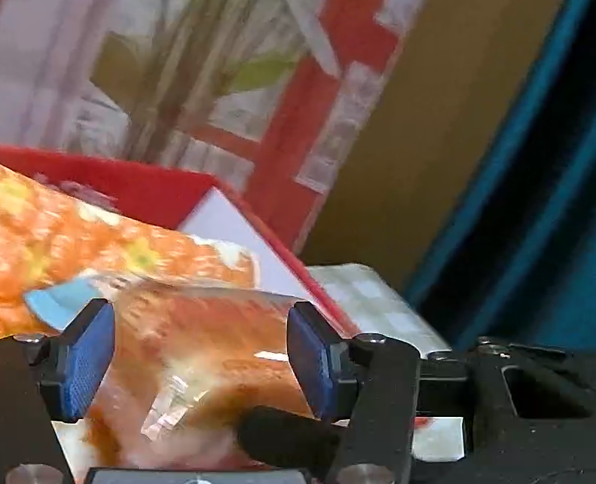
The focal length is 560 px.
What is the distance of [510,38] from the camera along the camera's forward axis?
0.627 m

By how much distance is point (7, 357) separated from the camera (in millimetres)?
85

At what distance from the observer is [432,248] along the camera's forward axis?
79.9 centimetres

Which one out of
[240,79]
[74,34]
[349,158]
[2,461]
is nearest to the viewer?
[2,461]

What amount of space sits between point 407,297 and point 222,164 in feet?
1.320

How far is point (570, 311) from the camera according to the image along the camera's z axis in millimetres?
563

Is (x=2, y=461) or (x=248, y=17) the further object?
(x=248, y=17)

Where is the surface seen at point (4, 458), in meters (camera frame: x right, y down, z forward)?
(-0.035, 0.029, 0.060)

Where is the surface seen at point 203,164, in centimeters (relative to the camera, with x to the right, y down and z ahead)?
(-9.1, -7.5, 53.0)

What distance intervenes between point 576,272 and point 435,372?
1.791 ft

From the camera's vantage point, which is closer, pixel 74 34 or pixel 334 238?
pixel 74 34

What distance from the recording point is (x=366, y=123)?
597 millimetres

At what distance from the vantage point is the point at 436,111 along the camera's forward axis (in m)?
0.638

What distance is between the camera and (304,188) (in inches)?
23.86

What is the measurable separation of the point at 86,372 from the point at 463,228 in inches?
28.33

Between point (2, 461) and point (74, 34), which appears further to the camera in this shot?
point (74, 34)

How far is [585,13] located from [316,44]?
0.406m

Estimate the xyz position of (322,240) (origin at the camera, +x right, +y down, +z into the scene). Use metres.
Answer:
(0.029, -0.001, 0.675)

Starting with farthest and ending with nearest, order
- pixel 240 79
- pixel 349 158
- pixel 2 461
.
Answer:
1. pixel 349 158
2. pixel 240 79
3. pixel 2 461

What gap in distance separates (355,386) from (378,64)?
50.6 cm

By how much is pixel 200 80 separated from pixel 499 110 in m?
0.423

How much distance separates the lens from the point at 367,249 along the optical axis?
0.725m

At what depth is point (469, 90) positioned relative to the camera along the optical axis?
644 millimetres
